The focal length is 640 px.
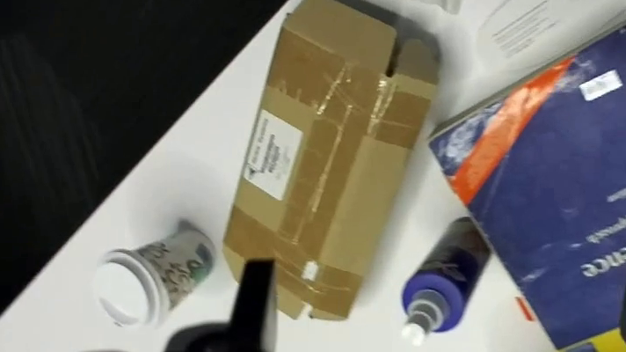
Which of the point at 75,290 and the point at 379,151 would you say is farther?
the point at 75,290

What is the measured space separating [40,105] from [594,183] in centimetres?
171.0

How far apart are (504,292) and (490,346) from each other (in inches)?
2.41

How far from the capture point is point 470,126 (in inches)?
21.72

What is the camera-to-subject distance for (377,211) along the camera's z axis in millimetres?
586

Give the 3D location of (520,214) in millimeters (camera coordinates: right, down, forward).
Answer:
(180, 33, 555)

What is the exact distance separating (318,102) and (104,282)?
0.289 metres

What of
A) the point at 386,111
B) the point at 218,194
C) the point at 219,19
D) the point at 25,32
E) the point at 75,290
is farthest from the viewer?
the point at 25,32

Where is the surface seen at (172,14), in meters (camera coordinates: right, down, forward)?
(-0.344, -0.396, 1.620)

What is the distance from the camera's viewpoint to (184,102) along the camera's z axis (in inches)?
65.86

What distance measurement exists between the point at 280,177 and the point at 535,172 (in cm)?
23.0

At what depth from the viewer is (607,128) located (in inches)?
20.12

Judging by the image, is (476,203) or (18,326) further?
(18,326)

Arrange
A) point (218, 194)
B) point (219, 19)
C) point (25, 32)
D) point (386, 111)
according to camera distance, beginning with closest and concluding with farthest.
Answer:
point (386, 111) < point (218, 194) < point (219, 19) < point (25, 32)

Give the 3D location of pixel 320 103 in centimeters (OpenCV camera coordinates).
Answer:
(0.7, -6.3, 56.4)

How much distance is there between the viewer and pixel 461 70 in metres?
0.579

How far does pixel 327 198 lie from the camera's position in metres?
0.583

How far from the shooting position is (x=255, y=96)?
0.668m

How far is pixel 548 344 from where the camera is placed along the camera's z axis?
23.79 inches

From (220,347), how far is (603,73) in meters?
0.472

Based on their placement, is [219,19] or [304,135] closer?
[304,135]

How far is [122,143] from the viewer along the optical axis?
1.793 meters

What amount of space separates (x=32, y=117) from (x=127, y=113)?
13.95 inches
